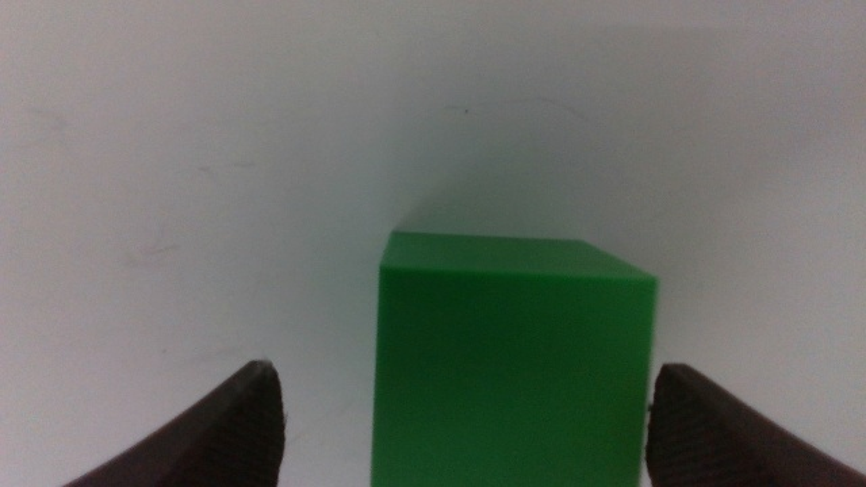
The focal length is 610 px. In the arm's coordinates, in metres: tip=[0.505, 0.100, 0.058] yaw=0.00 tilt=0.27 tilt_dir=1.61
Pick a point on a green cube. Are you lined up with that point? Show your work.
Green cube: at (514, 359)
Going straight down, the gripper lands at: (467, 404)
Gap right in the picture ≈ 0.009 m
Gap up in the picture ≈ 0.010 m
Picture right, in the arm's axes = (cos(yaw), sin(yaw)) = (cos(0.00), sin(0.00)) = (1.000, 0.000)
Picture up, in the arm's axes = (-sin(yaw), cos(yaw)) = (0.000, 1.000)
Move = gap right * picture right + gap up * picture up = 0.009 * (1.000, 0.000) + 0.010 * (0.000, 1.000) = (0.009, 0.010) m
Target = tip + move = (0.505, 0.100) + (0.009, 0.010) = (0.514, 0.110) m
Distance to move = sqrt(0.009^2 + 0.010^2) = 0.013 m
Lined up (within 0.02 m)? 0.013 < 0.02, so yes
